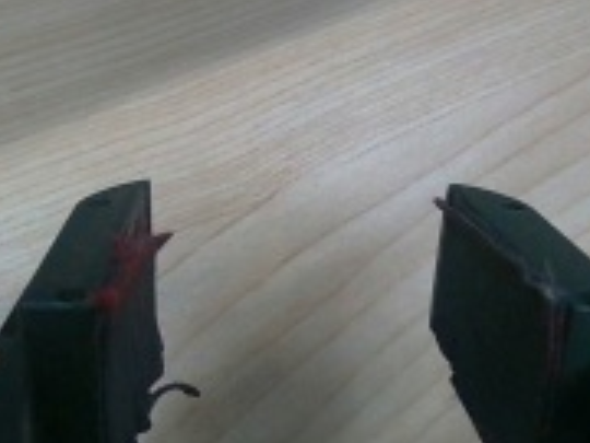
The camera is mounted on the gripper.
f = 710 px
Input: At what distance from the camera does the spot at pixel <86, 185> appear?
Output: Roughly 5.7in.
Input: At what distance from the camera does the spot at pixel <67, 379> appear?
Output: Roughly 2.9in.
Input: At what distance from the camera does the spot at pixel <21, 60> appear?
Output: Roughly 6.3in.
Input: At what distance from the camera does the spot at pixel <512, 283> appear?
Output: Roughly 3.3in.
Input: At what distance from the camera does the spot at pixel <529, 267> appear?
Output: Roughly 3.2in.
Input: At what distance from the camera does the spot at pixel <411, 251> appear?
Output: Roughly 5.7in.
